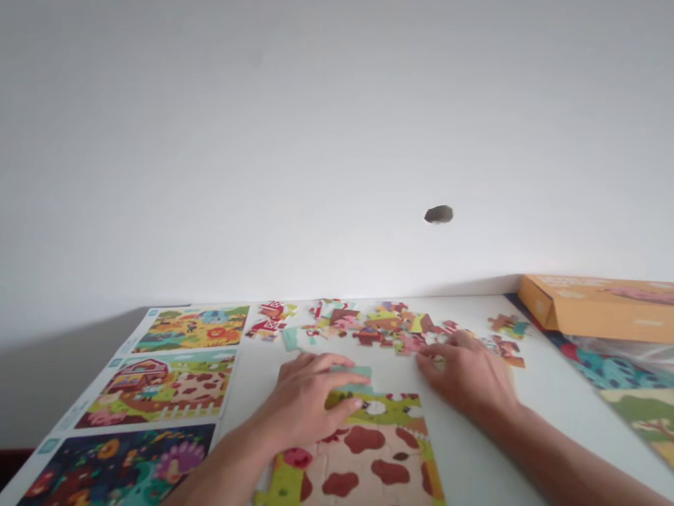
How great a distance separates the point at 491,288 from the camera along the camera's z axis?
57.0cm

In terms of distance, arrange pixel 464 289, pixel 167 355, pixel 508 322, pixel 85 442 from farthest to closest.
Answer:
1. pixel 464 289
2. pixel 508 322
3. pixel 167 355
4. pixel 85 442

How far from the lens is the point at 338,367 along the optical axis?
0.418 meters

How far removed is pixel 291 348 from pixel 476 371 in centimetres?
24.4

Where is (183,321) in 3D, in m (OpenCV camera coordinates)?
(-0.257, 0.148, 0.526)

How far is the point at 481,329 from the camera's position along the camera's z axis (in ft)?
1.607

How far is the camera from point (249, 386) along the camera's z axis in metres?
0.399

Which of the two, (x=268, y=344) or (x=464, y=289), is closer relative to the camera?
(x=268, y=344)

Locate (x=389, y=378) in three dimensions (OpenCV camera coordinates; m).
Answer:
(0.066, 0.208, 0.408)

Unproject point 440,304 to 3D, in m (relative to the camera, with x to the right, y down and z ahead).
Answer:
(0.182, 0.117, 0.553)

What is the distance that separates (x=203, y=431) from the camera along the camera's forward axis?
350mm

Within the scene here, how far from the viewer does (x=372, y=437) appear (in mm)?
339

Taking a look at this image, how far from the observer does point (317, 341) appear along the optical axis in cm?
47.6

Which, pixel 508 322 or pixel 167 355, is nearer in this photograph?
pixel 167 355

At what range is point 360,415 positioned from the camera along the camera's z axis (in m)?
0.363

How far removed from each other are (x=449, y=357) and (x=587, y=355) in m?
0.218

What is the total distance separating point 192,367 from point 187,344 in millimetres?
56

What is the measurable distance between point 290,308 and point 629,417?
1.500 ft

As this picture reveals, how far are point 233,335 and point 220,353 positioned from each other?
4.1cm

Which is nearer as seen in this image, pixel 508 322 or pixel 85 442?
pixel 85 442

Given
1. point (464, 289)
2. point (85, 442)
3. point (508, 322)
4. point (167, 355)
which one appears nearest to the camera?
point (85, 442)

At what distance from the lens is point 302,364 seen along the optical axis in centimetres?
39.5

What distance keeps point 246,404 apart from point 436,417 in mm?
214
